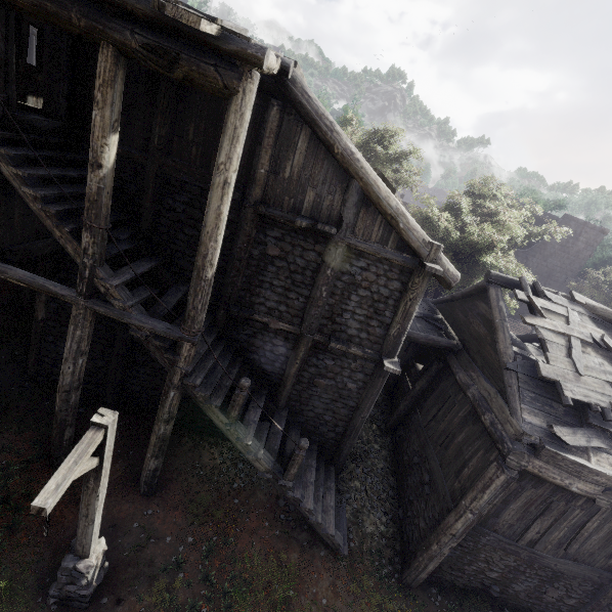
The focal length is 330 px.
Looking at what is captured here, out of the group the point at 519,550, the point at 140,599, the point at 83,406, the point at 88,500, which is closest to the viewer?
the point at 88,500

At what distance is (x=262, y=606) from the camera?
311 inches

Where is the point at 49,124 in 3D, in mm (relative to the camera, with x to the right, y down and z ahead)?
(-5635, -4015, 7206)

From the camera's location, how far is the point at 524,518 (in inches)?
336

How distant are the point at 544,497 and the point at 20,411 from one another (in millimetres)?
14402

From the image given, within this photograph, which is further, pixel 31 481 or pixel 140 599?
pixel 31 481

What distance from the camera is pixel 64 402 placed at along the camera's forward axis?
26.3 feet

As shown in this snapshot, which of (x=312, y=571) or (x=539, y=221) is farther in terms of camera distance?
(x=539, y=221)

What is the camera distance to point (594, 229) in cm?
2702

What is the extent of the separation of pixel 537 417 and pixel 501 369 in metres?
1.41

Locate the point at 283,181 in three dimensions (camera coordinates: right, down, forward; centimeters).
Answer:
(-54, -310, 804)

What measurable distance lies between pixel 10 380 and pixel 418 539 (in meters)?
13.1

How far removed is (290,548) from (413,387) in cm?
692

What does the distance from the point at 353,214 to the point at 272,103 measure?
122 inches

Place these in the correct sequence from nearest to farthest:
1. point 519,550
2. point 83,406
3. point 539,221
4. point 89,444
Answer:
point 89,444 < point 519,550 < point 83,406 < point 539,221

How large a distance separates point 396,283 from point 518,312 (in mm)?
27697

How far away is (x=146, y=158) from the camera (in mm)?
7968

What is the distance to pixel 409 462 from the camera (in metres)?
11.6

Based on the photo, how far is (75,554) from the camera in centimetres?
647

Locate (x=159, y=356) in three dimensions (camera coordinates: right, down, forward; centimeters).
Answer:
(-331, 113, 749)

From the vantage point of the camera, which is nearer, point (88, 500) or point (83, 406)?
point (88, 500)

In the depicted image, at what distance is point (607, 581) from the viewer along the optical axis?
29.7 feet

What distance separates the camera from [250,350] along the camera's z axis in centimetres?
978
